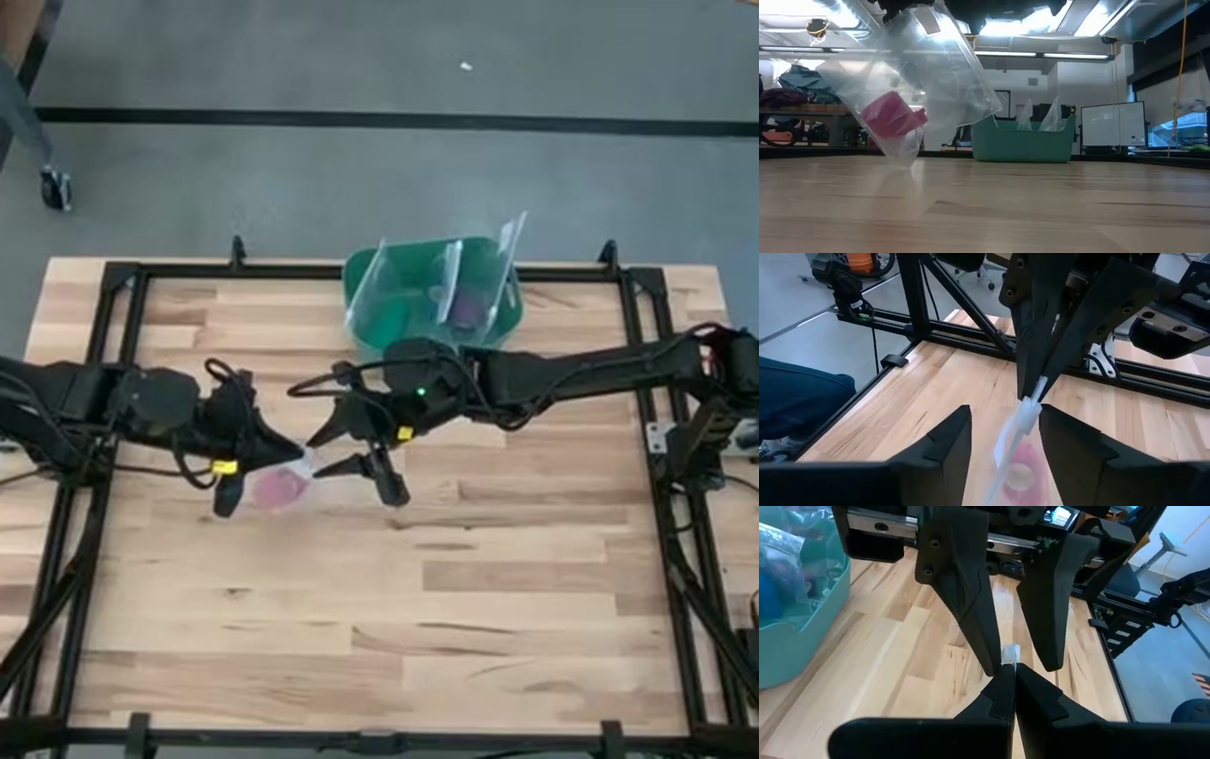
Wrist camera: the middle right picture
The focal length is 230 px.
Judging by the wrist camera, the tool tip reaches alignment with the pink roll at (1023, 472) by moving down.
The along-axis distance from the fingertips to the pink roll at (1023, 472) works out to 0.164 metres.
With respect to the gripper tips, the lateral displacement of the pink roll at (1023, 472) is 0.047 metres right.
